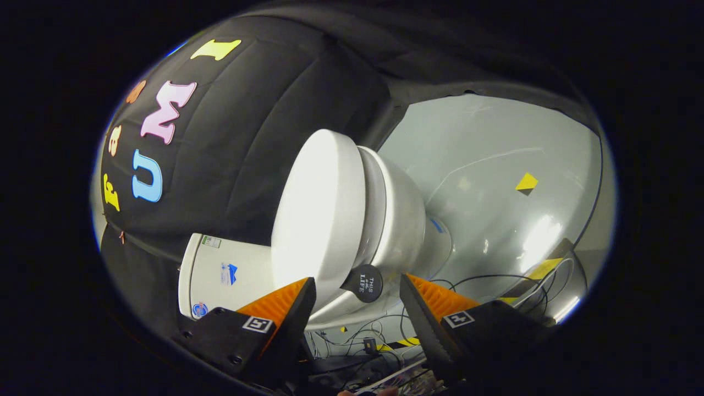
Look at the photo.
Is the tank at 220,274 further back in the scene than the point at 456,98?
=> No.
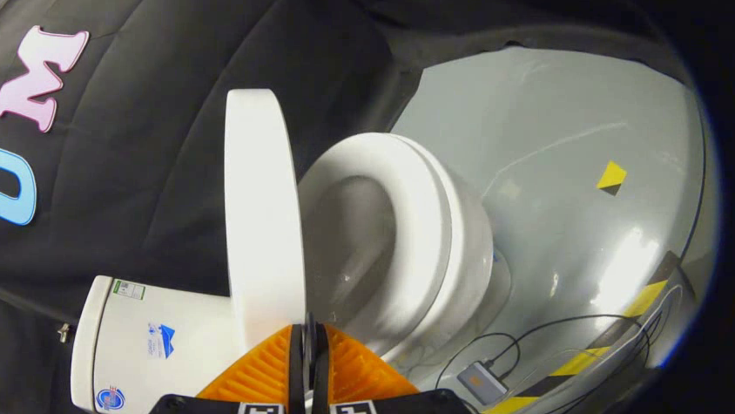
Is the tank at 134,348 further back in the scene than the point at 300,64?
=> No.
